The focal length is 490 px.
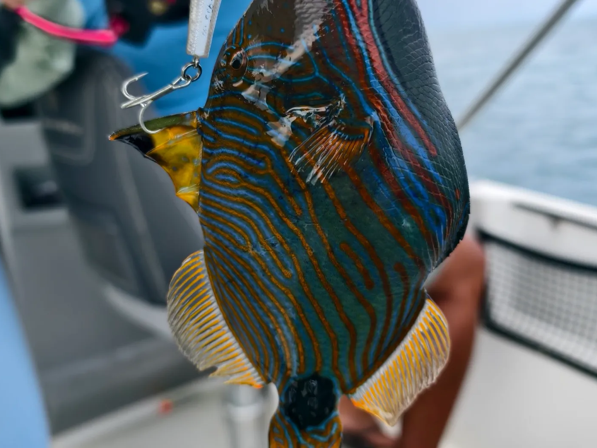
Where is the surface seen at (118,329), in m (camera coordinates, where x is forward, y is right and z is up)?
(1.80, -0.66, -0.39)

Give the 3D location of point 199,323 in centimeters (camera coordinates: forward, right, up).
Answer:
(30, -6, -6)

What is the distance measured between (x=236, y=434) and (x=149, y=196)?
50 cm

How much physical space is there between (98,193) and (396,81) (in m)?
1.01

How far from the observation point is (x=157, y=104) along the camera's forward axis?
83 cm

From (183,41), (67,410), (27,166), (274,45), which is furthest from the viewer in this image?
(27,166)

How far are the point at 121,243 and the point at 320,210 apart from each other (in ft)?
3.17

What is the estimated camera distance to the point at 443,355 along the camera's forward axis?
272mm

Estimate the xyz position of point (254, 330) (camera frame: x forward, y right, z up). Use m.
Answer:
(0.28, -0.03, -0.06)

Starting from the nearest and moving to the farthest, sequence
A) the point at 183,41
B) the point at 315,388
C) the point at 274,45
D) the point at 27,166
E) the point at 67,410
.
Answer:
the point at 274,45 → the point at 315,388 → the point at 183,41 → the point at 67,410 → the point at 27,166

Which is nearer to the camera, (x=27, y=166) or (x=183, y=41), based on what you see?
(x=183, y=41)

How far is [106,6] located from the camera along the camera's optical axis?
2.66 feet

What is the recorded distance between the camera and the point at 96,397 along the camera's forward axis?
1457mm

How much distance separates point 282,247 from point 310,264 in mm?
17

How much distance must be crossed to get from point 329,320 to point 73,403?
55.6 inches

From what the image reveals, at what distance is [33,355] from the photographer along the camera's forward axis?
1659 millimetres

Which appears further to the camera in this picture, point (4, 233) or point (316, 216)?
point (4, 233)

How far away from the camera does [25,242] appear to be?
1.84 meters

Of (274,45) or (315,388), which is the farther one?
(315,388)

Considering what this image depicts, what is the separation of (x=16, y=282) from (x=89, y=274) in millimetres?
251

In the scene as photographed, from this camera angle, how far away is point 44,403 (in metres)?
1.35

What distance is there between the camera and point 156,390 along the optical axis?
1.55 metres

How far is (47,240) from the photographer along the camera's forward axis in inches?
72.9
